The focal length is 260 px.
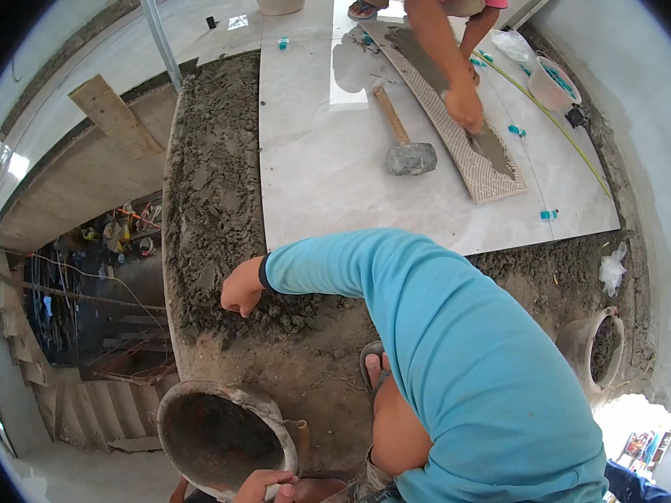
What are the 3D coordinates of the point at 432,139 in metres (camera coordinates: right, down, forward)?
(0.242, -0.290, 0.583)

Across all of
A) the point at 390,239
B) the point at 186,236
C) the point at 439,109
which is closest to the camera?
the point at 390,239

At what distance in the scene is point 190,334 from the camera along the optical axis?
541 millimetres

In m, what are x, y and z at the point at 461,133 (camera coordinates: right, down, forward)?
(0.330, -0.323, 0.582)

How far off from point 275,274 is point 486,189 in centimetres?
54.0

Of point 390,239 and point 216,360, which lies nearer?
point 390,239

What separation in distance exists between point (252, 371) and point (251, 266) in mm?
305

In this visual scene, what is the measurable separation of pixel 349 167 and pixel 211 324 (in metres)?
0.488

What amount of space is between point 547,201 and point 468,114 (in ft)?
1.333

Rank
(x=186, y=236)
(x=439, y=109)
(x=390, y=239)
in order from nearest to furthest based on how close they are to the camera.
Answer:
1. (x=390, y=239)
2. (x=186, y=236)
3. (x=439, y=109)

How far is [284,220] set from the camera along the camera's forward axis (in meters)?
0.542

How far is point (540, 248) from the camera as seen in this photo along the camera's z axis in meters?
0.603

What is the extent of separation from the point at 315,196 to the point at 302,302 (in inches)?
9.16

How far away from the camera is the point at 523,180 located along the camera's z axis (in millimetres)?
584

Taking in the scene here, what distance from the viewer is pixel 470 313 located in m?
0.168

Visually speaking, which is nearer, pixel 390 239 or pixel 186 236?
pixel 390 239

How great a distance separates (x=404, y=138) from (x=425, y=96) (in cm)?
20.2

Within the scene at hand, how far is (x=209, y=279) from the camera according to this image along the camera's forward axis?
0.516 meters

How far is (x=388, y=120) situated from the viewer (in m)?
0.573

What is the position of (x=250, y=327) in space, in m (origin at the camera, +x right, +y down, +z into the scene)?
(-0.200, 0.173, 0.557)

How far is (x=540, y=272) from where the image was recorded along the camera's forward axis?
0.608 m

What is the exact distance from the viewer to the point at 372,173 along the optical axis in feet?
1.885

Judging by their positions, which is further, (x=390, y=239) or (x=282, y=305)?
(x=282, y=305)
